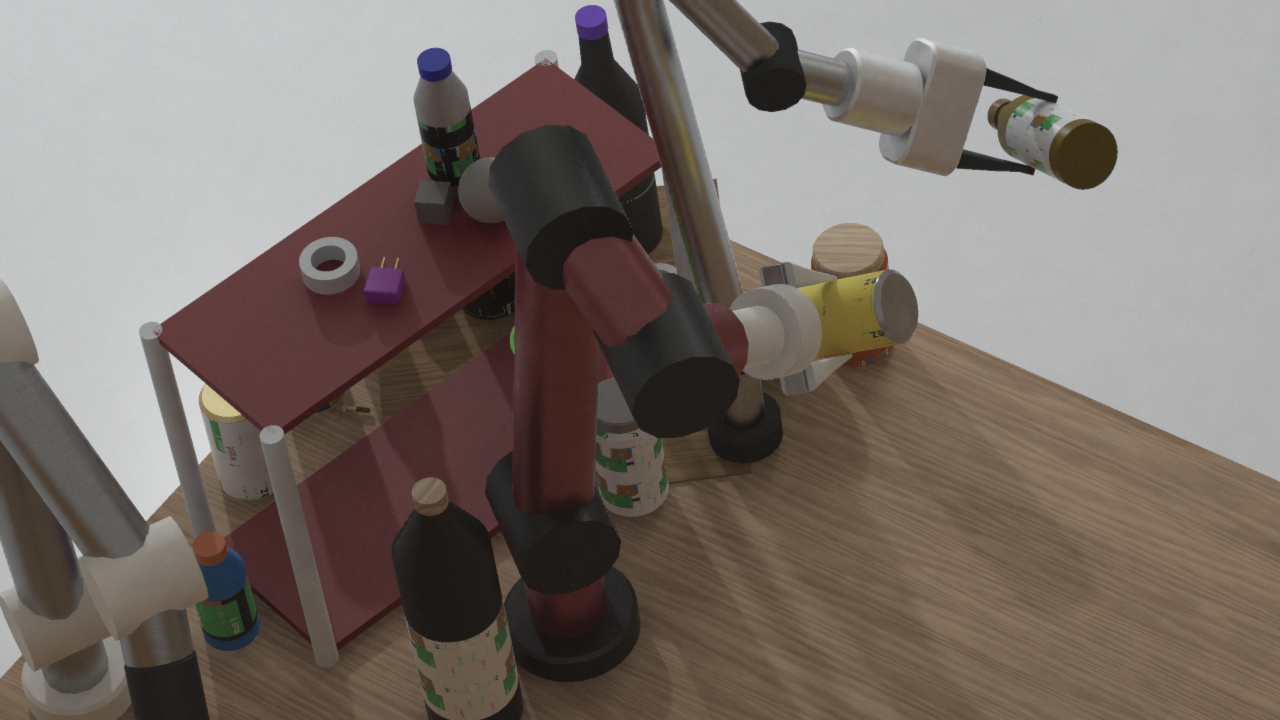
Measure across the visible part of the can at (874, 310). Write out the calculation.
Physical size: about 8.6 cm
Edges: (821, 321), (916, 302)
Size in pixels = sqrt((916 - 821)^2 + (321 - 302)^2) = 97 px
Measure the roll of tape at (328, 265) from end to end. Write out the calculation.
Physical size: about 5.2 cm
Edges: (301, 272), (357, 259)
Size in pixels = sqrt((357 - 301)^2 + (272 - 259)^2) = 57 px
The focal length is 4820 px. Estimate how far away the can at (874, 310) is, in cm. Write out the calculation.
Distance = focal length * physical size / size in pixels = 4820 * 8.6 / 97 = 427.3 cm
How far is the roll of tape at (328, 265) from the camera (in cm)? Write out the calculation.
Distance = focal length * physical size / size in pixels = 4820 * 5.2 / 57 = 439.7 cm
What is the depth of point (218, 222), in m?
5.954
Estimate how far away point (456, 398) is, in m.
4.623
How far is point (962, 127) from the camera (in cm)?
425.0
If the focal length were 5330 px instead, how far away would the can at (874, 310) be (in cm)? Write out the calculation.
Distance = focal length * physical size / size in pixels = 5330 * 8.6 / 97 = 472.6 cm
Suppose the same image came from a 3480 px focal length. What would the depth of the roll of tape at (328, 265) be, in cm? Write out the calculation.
Distance = focal length * physical size / size in pixels = 3480 * 5.2 / 57 = 317.5 cm
